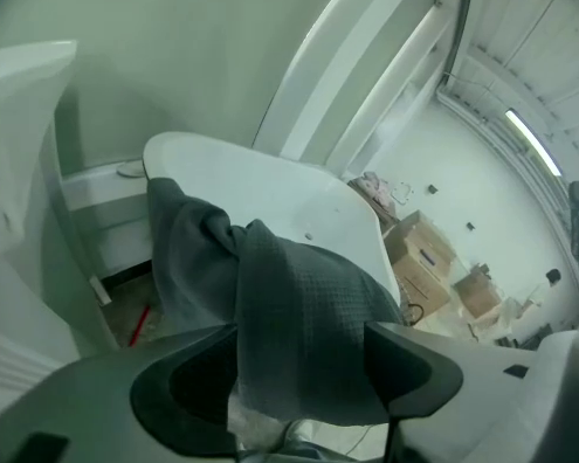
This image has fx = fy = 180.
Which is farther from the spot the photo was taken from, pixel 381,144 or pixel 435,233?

pixel 381,144

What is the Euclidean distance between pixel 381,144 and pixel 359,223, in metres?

1.74 m

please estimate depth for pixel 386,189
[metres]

1.44 m

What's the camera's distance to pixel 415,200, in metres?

3.25 m

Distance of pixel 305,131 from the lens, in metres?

0.91 m

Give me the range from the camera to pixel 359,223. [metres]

1.15 m

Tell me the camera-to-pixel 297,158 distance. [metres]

1.05 m

